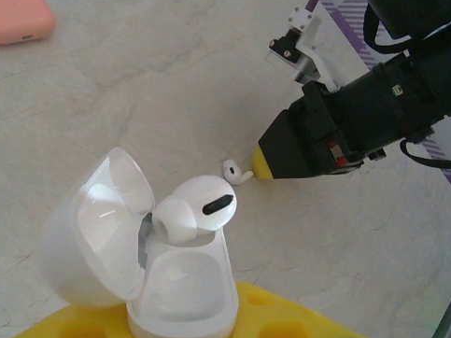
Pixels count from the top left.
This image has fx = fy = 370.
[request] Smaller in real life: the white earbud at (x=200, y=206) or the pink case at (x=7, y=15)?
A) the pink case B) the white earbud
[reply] B)
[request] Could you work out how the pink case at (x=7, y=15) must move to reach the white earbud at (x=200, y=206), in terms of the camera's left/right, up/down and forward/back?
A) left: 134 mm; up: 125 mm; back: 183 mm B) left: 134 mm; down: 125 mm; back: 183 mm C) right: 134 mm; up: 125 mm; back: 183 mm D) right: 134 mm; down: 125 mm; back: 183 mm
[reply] D)
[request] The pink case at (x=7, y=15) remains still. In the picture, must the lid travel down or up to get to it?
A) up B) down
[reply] A)
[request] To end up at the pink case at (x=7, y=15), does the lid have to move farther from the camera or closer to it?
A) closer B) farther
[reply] B)
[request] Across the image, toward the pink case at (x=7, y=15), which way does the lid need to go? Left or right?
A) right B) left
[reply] B)
